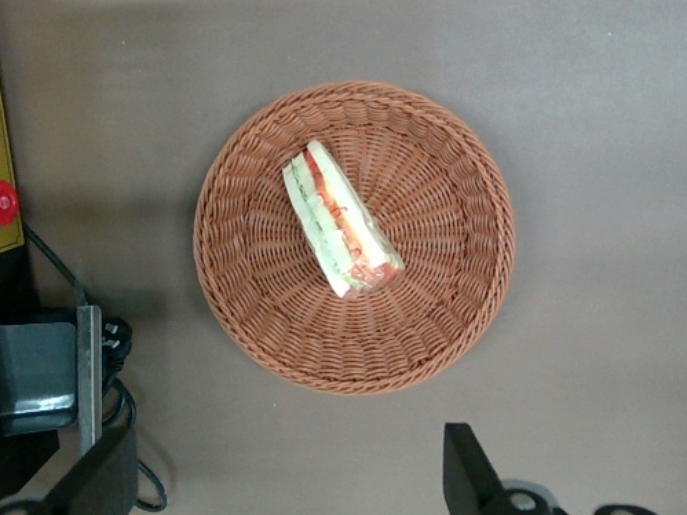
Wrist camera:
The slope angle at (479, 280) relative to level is 47°.
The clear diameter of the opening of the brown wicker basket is 11 inches.
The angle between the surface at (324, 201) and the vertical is 57°.
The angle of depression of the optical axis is 77°.
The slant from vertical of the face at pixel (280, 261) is 86°.
